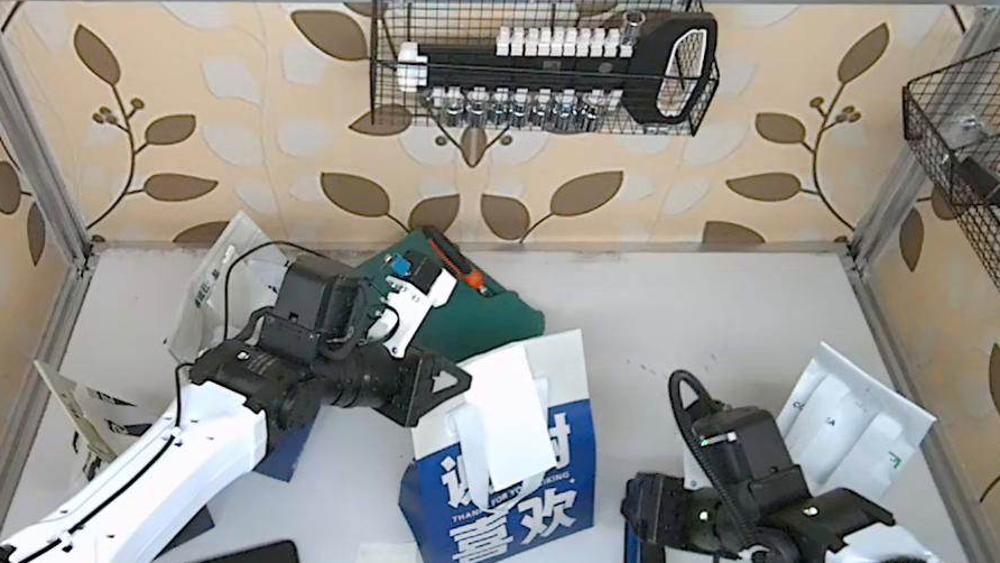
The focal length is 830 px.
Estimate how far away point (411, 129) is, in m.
1.11
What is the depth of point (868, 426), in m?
0.78
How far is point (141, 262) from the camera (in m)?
1.23
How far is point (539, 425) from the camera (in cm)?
81.9
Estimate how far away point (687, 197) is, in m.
1.20
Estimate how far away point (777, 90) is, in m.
1.06
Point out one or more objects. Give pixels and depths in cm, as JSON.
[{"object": "black socket tool set", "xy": [648, 70], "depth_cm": 85.3}]
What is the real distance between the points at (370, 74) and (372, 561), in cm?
52.3
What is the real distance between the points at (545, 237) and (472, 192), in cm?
15.4
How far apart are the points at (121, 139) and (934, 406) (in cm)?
115.3
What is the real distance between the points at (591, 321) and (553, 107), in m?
0.33
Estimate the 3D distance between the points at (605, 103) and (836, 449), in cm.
42.7
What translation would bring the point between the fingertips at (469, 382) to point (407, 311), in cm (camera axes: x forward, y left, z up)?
-7.2, 5.8, 6.7
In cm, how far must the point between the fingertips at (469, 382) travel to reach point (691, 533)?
24.5
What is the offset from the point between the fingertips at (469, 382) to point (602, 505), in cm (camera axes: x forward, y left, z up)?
14.2, -16.0, -14.8
